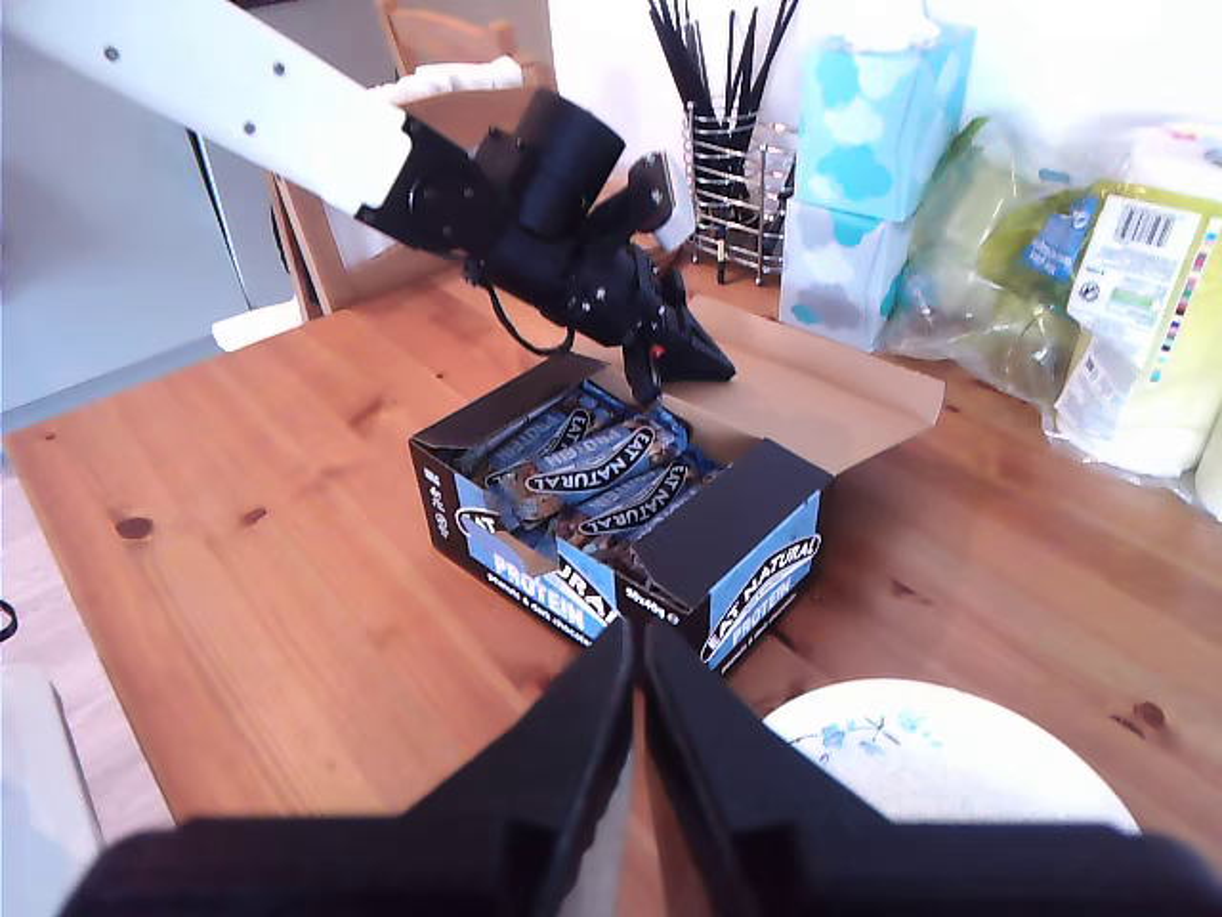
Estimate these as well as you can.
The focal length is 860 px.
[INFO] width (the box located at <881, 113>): 13 centimeters
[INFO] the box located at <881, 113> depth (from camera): 67 centimeters
